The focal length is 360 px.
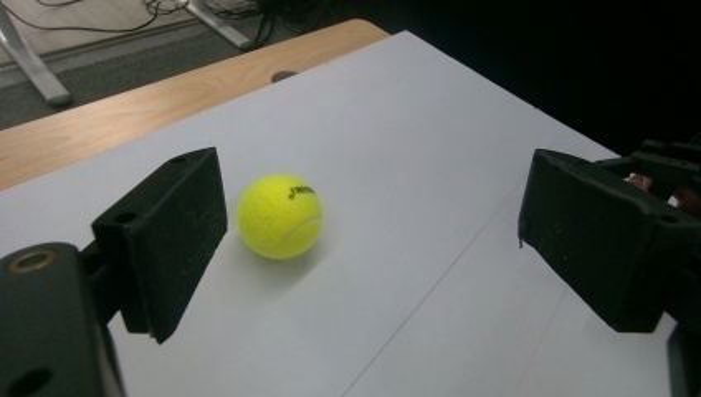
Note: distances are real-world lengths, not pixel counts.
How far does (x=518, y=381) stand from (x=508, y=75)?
44.20 inches

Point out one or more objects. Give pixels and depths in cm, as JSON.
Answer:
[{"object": "ball", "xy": [278, 217], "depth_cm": 25.2}]

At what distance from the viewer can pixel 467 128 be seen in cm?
47.1

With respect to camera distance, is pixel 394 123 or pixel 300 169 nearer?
pixel 300 169

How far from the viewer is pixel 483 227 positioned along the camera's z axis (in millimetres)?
364

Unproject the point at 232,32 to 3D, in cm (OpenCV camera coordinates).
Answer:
(-55.2, -78.6, 169.1)

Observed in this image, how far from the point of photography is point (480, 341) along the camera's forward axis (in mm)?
284

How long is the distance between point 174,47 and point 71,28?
0.410 m

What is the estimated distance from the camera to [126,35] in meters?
1.559

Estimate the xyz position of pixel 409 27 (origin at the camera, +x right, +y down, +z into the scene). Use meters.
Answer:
(0.240, -0.674, 1.410)

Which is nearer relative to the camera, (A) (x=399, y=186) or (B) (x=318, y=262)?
(B) (x=318, y=262)

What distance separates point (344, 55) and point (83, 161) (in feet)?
1.167

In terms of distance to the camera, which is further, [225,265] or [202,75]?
[202,75]

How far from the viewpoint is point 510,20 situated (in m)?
1.105

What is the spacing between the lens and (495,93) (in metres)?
0.546

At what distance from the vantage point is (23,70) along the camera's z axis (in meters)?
1.247

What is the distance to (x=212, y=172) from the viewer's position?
0.298 feet

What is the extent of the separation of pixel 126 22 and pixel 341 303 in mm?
1904
